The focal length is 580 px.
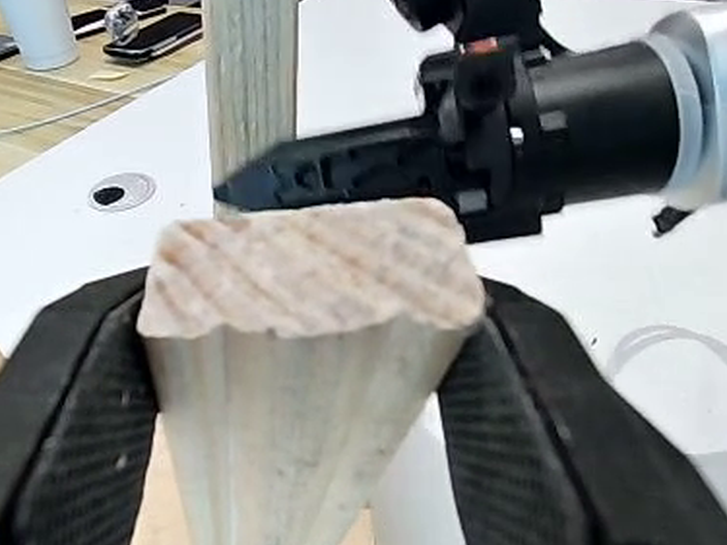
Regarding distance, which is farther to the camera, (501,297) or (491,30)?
(491,30)

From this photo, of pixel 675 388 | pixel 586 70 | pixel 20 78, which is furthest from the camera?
pixel 20 78

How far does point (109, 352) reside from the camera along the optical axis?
6.8 centimetres

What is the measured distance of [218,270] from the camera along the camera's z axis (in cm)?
7.7

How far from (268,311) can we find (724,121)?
0.495ft

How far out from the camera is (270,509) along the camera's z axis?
113 millimetres

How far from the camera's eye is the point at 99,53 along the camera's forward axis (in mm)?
724

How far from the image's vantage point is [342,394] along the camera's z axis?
0.08 metres

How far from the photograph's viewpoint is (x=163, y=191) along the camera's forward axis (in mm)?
473

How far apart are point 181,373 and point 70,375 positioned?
0.056 feet

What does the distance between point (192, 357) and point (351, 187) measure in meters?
0.11

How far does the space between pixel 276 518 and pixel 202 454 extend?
0.03 m

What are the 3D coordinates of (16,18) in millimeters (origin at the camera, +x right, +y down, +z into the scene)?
(-426, -313, 682)

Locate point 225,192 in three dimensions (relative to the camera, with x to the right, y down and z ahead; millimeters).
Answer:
(-45, -26, 187)

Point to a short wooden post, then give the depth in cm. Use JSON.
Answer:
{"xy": [305, 404], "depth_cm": 8.5}

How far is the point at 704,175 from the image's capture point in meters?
0.18

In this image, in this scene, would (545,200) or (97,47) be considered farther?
(97,47)

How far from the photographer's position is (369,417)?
0.09 meters
